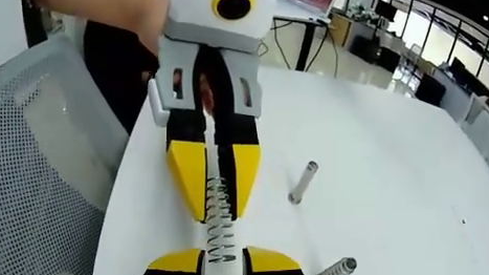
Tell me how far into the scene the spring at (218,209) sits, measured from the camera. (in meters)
The depth is 0.127 m.
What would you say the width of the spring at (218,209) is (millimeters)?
I'd put it at 15 mm.
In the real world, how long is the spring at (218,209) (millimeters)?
53 mm end to end.
